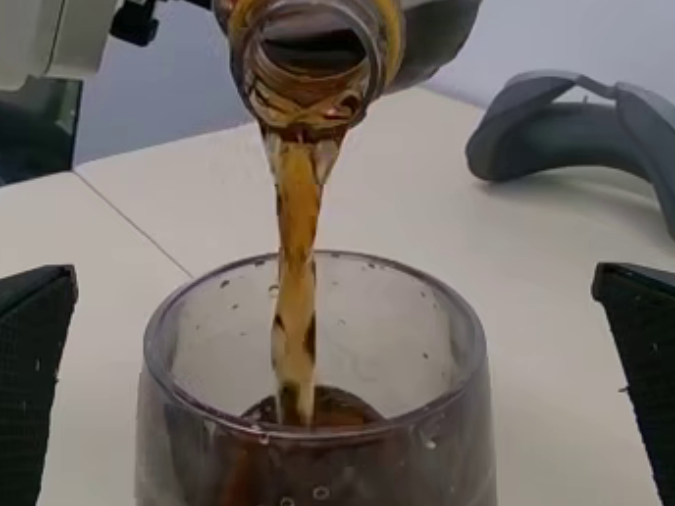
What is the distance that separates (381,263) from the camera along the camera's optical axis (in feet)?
0.491

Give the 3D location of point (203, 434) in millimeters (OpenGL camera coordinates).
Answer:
(-22, -30, -126)

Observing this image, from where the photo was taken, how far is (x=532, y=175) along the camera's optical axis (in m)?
0.662

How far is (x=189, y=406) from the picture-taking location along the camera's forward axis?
12.7cm

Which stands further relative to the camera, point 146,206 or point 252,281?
point 146,206

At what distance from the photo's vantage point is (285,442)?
12.1 cm

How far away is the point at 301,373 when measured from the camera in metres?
0.145

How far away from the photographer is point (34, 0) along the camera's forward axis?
0.118 metres

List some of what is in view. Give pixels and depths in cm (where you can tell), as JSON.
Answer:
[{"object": "glass", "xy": [318, 503]}, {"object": "brown drink", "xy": [299, 261], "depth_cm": 13.7}]

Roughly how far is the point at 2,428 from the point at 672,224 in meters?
0.532

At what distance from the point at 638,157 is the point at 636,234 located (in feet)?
0.190

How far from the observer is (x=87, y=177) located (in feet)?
2.205

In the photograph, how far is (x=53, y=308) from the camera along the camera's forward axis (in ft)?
0.294

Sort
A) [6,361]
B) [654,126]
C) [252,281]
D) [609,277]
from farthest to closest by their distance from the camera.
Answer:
[654,126], [252,281], [609,277], [6,361]

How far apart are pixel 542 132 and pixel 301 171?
20.24 inches

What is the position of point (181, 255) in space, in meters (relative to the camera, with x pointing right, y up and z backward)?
(-0.112, -0.003, -0.542)

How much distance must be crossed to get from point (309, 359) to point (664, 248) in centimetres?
47.4

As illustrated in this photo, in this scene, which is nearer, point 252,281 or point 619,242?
point 252,281
